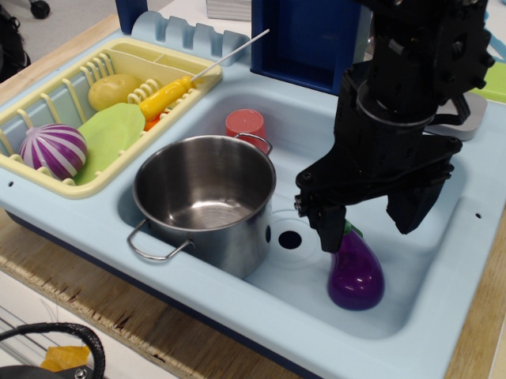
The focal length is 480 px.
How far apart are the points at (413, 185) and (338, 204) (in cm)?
5.5
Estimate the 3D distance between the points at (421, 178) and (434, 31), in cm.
9.8
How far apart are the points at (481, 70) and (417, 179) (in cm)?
8.4
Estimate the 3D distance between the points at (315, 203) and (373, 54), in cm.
9.0
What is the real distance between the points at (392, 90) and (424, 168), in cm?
8.0
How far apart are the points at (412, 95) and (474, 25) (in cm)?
3.8
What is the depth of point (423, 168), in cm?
28.8
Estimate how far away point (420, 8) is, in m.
0.17
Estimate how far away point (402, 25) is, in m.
0.22
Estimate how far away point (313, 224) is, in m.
0.32
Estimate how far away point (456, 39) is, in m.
0.19
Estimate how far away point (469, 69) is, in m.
0.21
